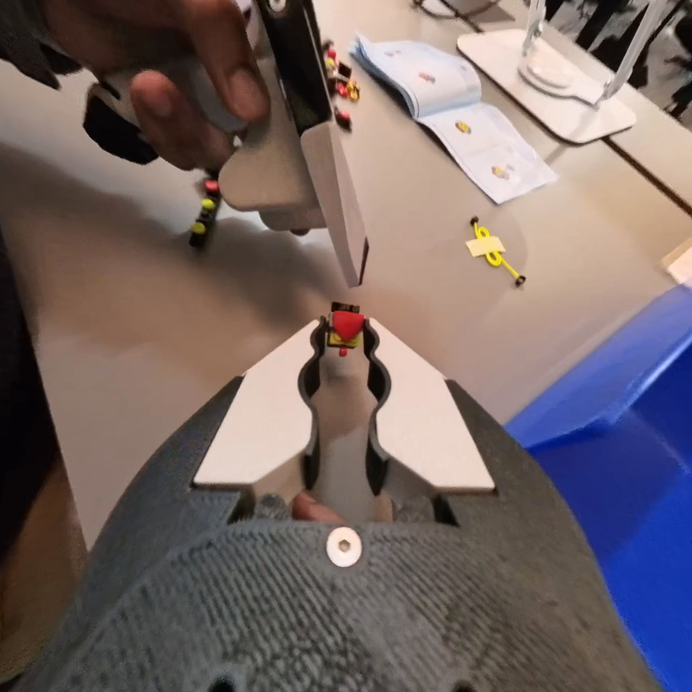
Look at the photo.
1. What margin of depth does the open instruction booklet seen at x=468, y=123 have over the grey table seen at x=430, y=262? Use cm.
7.6
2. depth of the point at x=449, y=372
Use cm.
19.6
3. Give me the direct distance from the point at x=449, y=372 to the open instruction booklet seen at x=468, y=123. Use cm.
28.4
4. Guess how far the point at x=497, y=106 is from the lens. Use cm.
34.7
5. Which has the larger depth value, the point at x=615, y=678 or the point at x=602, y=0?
point at x=602, y=0
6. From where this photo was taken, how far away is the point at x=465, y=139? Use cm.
29.9
